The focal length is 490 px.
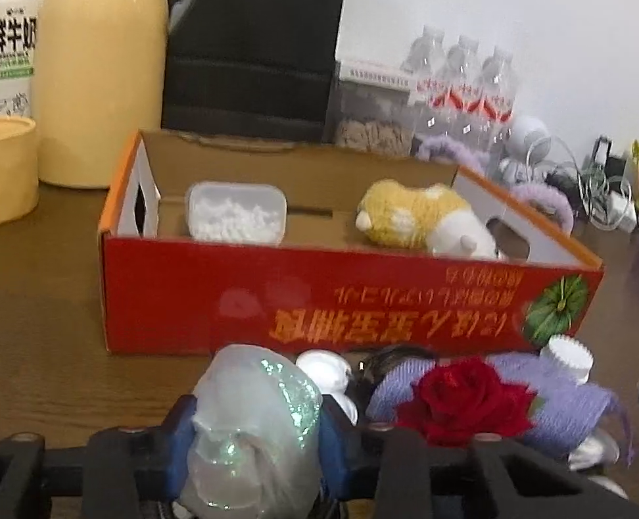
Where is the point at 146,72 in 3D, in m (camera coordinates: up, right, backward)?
(0.186, -0.164, -0.437)

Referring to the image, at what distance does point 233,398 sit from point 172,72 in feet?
1.735

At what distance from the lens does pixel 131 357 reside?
0.799 feet

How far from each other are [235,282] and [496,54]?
2.161 ft

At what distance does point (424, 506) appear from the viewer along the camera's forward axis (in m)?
0.071

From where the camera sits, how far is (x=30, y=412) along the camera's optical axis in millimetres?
192

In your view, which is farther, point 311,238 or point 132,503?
point 311,238

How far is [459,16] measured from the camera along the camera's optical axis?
68.6 centimetres

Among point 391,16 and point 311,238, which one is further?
point 391,16

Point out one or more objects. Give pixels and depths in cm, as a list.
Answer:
- purple knitted cloth (570, 406): 18.9 cm
- yellow-and-white plush toy (419, 218): 41.1 cm
- milk carton (8, 43): 43.3 cm
- yellow thermos jug (104, 64): 39.9 cm
- black paper bag (254, 24): 54.6 cm
- red cardboard box (234, 300): 24.0 cm

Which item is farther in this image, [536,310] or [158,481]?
[536,310]

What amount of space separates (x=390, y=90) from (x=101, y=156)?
346mm

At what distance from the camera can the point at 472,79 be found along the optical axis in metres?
0.707

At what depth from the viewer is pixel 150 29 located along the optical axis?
1.361ft

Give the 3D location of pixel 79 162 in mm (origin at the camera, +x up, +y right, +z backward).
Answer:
(97, -227, -426)

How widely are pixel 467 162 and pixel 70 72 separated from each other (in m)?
0.442

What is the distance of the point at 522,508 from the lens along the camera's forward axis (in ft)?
0.217

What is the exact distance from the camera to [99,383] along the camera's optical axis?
0.725ft
